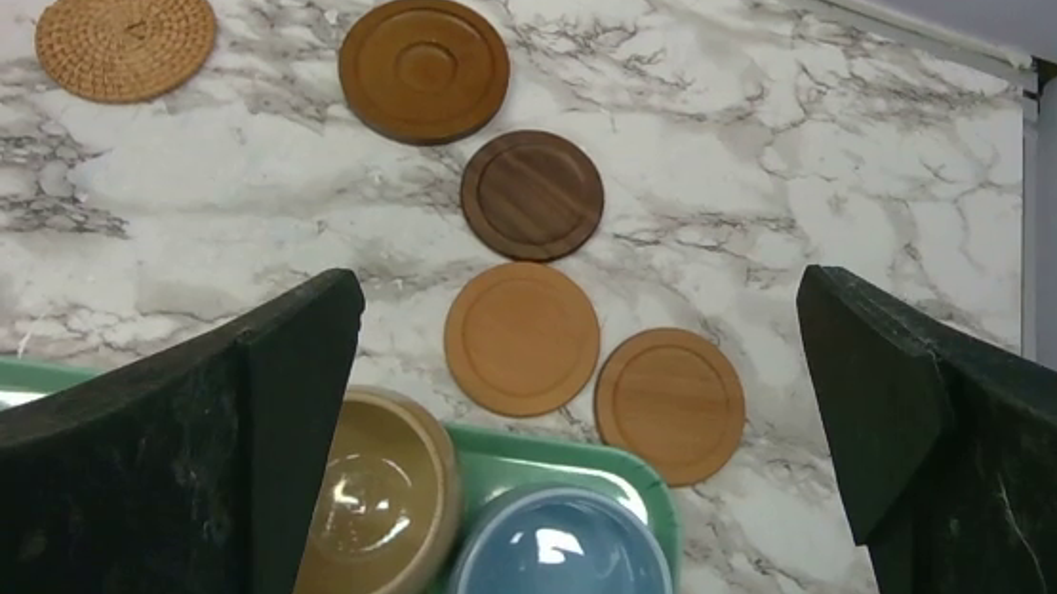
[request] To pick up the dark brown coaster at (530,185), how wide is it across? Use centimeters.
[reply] 8.8 cm.
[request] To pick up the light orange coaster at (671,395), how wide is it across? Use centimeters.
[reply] 8.9 cm.
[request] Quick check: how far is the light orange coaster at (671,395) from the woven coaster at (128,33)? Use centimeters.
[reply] 40.1 cm.
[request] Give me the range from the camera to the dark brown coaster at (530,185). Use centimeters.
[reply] 47.4 cm.
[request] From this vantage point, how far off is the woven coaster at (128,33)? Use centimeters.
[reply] 46.3 cm.
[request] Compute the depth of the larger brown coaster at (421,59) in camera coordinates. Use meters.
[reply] 0.495 m.
